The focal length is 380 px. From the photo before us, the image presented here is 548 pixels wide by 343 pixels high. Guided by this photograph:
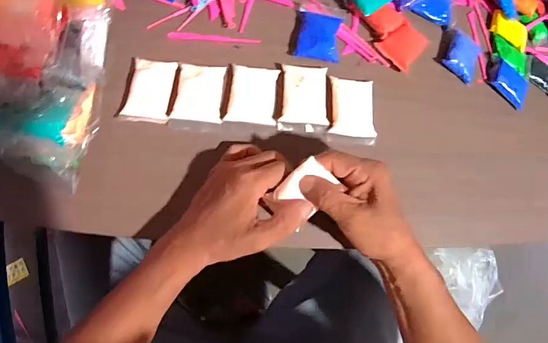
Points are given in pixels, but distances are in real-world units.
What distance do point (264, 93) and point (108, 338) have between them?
29.0cm

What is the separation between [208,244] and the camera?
0.317 meters

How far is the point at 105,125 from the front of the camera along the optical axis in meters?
0.376

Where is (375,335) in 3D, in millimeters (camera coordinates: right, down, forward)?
(139, 224, 468)

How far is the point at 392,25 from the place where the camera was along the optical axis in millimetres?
422

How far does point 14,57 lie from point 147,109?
0.201 metres

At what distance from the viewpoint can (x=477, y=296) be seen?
2.517 feet

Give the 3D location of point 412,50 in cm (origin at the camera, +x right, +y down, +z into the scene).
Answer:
(16.9, -14.5, 42.1)

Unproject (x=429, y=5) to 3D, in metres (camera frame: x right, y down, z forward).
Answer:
(0.214, -0.223, 0.446)

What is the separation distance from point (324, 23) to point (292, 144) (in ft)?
0.489

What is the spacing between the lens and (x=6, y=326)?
0.517 meters

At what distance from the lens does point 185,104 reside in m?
0.386

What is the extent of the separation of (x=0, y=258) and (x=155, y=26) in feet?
1.669

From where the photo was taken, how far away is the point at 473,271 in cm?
78.2

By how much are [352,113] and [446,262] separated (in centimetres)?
56.7

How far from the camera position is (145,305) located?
11.98 inches

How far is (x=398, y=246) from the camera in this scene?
1.034 feet
